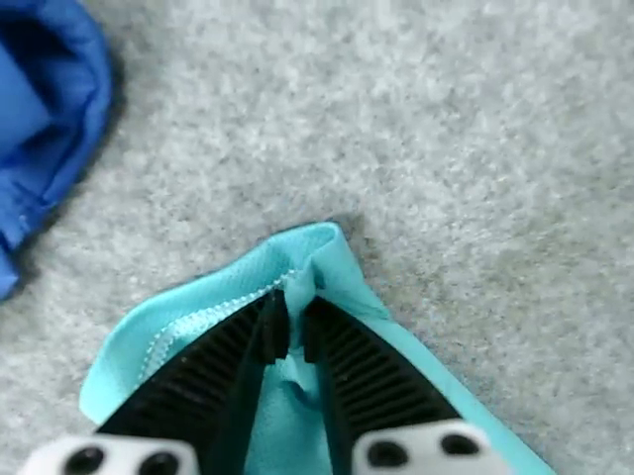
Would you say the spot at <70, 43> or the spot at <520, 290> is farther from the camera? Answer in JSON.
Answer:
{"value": "spot at <520, 290>"}
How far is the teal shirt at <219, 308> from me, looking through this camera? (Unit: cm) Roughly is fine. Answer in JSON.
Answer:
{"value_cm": 13}
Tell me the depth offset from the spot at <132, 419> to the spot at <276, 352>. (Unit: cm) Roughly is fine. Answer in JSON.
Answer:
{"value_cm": 4}
